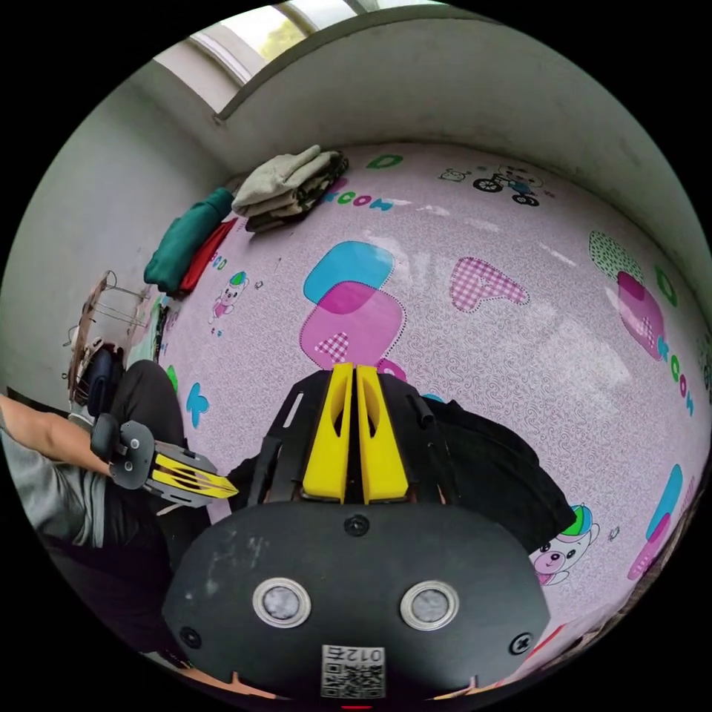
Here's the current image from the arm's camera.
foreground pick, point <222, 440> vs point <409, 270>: point <409, 270>
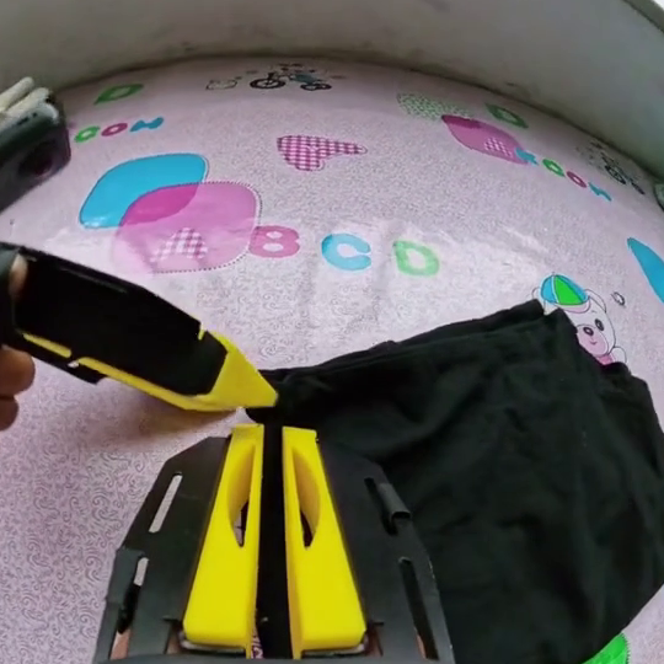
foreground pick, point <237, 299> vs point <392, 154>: point <237, 299>
